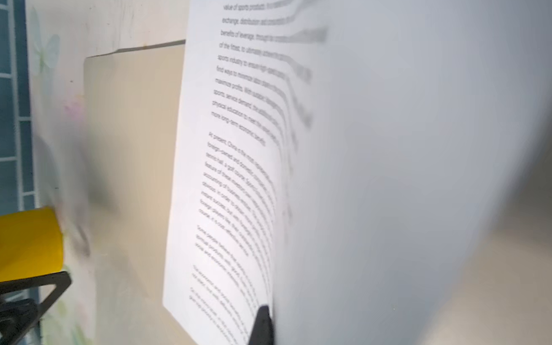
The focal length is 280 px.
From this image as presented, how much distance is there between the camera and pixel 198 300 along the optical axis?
0.219m

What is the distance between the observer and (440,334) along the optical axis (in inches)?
4.79

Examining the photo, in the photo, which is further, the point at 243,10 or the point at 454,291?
the point at 243,10

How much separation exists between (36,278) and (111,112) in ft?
0.582

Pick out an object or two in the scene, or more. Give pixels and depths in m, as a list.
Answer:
- printed sheet [230, 163]: 0.179 m

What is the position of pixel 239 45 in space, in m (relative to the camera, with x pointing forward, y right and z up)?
(0.162, -0.021, 0.070)

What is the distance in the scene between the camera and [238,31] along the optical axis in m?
0.162

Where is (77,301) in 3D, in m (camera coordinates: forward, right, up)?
(0.388, -0.270, -0.163)

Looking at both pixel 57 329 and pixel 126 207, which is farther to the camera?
pixel 57 329

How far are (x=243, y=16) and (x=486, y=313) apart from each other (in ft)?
0.561

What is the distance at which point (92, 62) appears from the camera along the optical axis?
10.89 inches

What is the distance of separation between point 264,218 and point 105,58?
21.9 centimetres

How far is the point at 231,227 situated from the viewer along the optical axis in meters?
0.187

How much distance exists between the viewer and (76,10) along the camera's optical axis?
0.286 metres

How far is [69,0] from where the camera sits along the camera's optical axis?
291mm

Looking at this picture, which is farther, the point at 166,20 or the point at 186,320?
the point at 186,320

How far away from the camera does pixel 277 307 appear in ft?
0.527

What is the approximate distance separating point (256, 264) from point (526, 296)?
4.94 inches
